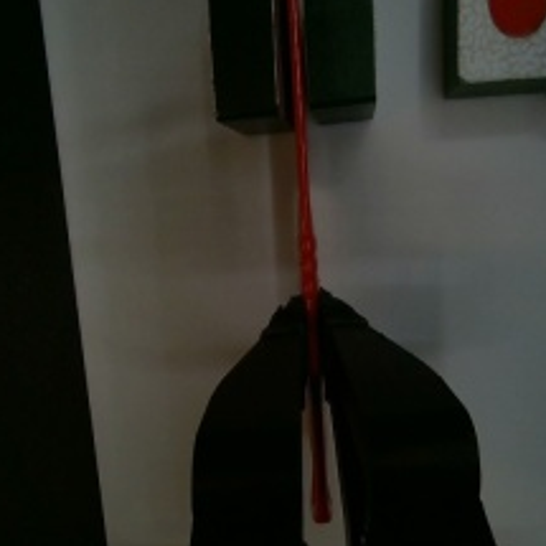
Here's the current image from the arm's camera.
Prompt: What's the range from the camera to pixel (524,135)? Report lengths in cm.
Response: Somewhere near 12.9 cm.

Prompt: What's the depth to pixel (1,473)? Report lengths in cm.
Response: Around 18.5 cm.

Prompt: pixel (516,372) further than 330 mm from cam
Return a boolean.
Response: false

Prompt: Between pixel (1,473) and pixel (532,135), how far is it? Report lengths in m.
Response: I get 0.241 m.

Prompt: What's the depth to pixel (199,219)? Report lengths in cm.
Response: Pixel (199,219) sits about 15.4 cm away.

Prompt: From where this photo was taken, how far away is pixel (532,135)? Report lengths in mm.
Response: Pixel (532,135) sits about 129 mm away.

